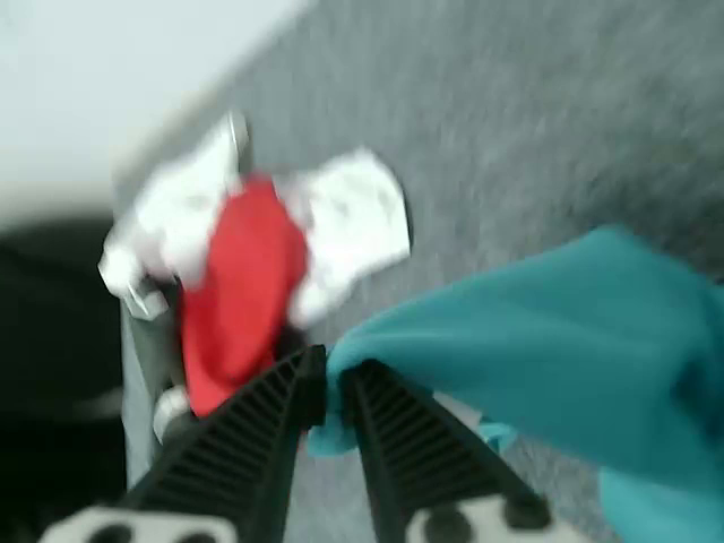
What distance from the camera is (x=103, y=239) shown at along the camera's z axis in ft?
2.522

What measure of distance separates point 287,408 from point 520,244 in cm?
22.9

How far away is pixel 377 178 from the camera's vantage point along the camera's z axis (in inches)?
14.48

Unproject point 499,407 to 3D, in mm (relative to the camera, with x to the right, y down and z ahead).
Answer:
(36, 35, 132)

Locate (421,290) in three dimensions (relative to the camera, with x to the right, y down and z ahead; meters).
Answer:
(0.040, 0.011, 0.336)

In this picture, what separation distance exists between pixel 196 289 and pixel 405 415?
36.1cm

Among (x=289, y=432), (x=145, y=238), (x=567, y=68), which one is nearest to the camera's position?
(x=289, y=432)

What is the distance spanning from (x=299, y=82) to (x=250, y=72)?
0.256 ft

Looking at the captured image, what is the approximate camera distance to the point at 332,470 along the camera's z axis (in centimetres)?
34.9

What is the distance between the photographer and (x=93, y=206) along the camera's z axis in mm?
696

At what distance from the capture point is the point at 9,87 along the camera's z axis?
1.659 ft

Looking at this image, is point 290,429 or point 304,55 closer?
point 290,429

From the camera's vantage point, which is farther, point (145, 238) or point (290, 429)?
point (145, 238)

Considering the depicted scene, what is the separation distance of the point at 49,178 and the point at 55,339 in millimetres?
204

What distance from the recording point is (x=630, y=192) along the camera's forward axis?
27.2 centimetres

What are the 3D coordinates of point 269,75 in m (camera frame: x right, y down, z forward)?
(-0.087, -0.188, 0.486)

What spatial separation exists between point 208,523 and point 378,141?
341 mm

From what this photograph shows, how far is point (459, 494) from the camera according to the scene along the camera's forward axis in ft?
0.267

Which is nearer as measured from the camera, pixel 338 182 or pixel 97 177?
pixel 338 182

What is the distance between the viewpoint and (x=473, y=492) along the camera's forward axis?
81 millimetres

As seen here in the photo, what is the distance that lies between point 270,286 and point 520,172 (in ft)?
0.587

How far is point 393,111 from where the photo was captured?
38.3 centimetres

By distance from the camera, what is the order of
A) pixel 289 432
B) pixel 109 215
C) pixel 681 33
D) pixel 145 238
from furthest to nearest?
pixel 109 215
pixel 145 238
pixel 681 33
pixel 289 432
